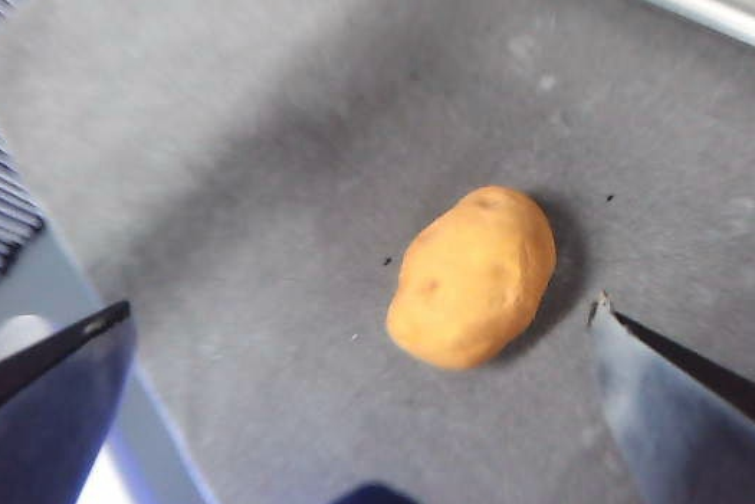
Q1. Is the orange-brown potato on the gripper's line, within 3 cm?
A1. No

Q2. How far must the end effector move forward until its tips are level with the orange-brown potato in centimeters? No need to be exact. Just the number.
A2. 14

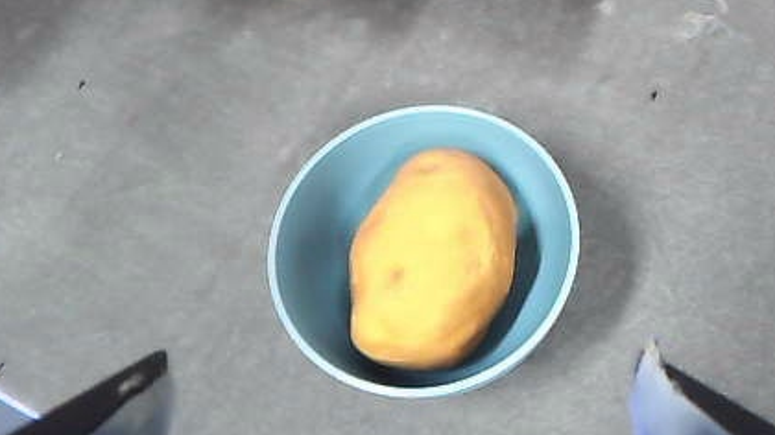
Q3. How far must the end effector move forward until its tips are level with the potato at x=432, y=257 in centimeters? No need to be exact. Just the number.
A3. 17

